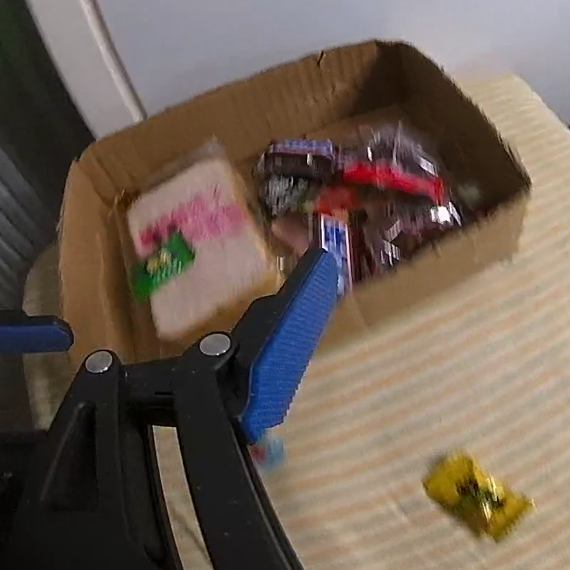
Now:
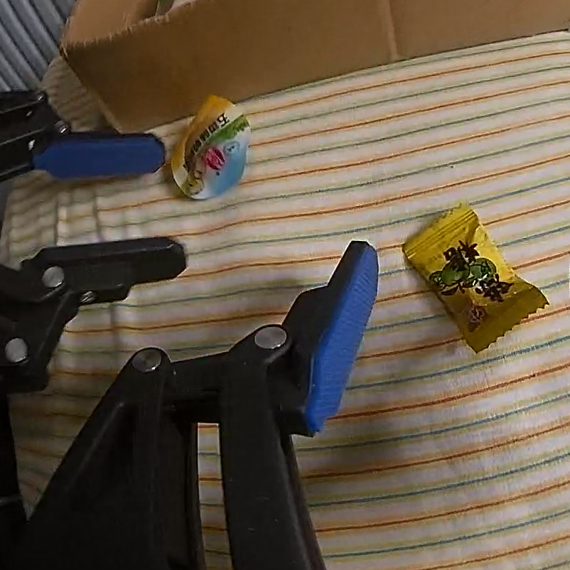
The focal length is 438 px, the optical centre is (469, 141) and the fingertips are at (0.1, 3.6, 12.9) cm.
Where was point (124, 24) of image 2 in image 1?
[103, 307]
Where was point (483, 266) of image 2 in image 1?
[485, 494]
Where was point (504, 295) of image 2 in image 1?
[504, 506]
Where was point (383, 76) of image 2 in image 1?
[361, 345]
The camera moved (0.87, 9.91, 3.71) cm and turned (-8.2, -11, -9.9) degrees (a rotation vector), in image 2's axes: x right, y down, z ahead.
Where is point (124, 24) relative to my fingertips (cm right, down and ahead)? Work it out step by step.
Match in image 1: (103, 307)
Lens distortion: too large to triangulate
Estimated depth ≈ 18.3 cm
Right of the camera ≈ -19.4 cm
Down from the camera ≈ -6.6 cm
From the fingertips = (right, down, depth) − fingertips = (-19.4, -6.6, 18.3) − (0.1, 3.6, 12.9) = (-19.5, -10.2, 5.4) cm
Between the fingers? no
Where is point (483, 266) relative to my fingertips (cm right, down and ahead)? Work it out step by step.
Match in image 1: (485, 494)
Lens distortion: too large to triangulate
Estimated depth ≈ 13.6 cm
Right of the camera = (x − centre x) × depth ÷ focal length = (483 − 469) × 13.6 ÷ 438 = 0.4 cm
Down from the camera = (y − centre y) × depth ÷ focal length = (266 − 141) × 13.6 ÷ 438 = 3.9 cm
From the fingertips = (right, down, depth) − fingertips = (0.4, 3.9, 13.6) − (0.1, 3.6, 12.9) = (0.3, 0.3, 0.7) cm
Between the fingers? maybe
